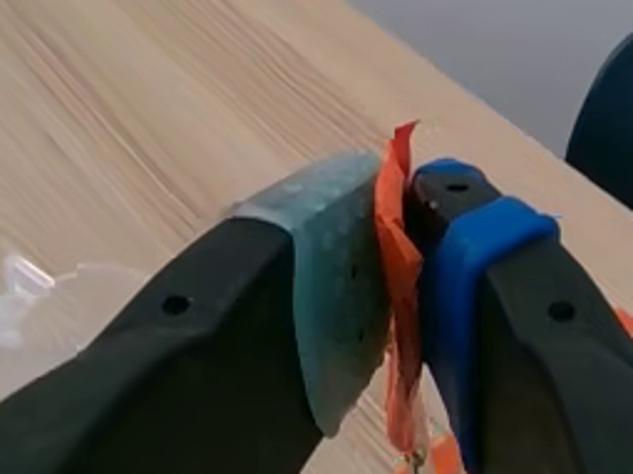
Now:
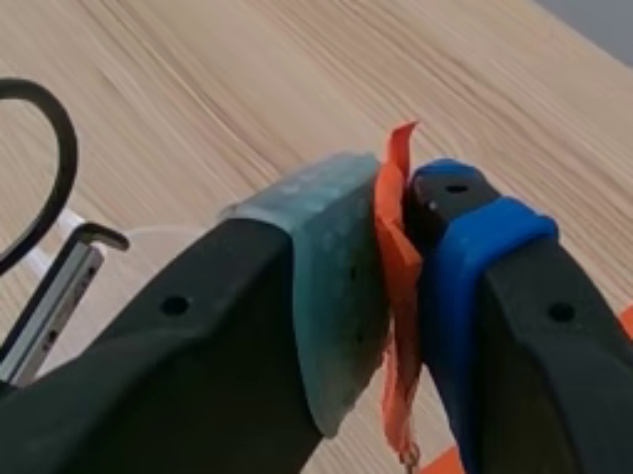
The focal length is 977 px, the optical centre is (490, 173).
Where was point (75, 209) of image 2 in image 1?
[19, 256]
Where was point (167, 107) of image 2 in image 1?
[114, 174]
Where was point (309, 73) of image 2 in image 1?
[252, 148]
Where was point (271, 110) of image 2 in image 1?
[214, 180]
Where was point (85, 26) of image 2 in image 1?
[39, 96]
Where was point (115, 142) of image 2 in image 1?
[61, 205]
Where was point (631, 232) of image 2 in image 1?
hidden
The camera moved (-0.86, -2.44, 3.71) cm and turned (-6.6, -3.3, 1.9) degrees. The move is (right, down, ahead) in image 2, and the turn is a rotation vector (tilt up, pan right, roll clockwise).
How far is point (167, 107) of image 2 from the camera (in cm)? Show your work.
In image 1: (114, 174)
Lens distortion: small
Corrected for the turn = (114, 174) rotated by (6.6, 3.3, -1.9) degrees = (174, 73)
Shift in y = 73 - 107 = -34 px
Pixels from centre = 73 - 173 = -100 px
Depth = (focal length * move down - pixels from centre * move ahead) / shift = (977 * (-2.44) - (-100) * 3.71) / (-34) = (-2383.88 - (-371)) / (-34) = -2012.88 / (-34) = 59.2 cm
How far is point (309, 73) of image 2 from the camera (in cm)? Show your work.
In image 1: (252, 148)
Lens distortion: small
Corrected for the turn = (252, 148) rotated by (6.6, 3.3, -1.9) degrees = (306, 43)
Shift in y = 43 - 73 = -30 px
Pixels from centre = 43 - 173 = -130 px
Depth = (focal length * move down - pixels from centre * move ahead) / shift = (977 * (-2.44) - (-130) * 3.71) / (-30) = (-2383.88 - (-482.3)) / (-30) = -1901.58 / (-30) = 63.4 cm
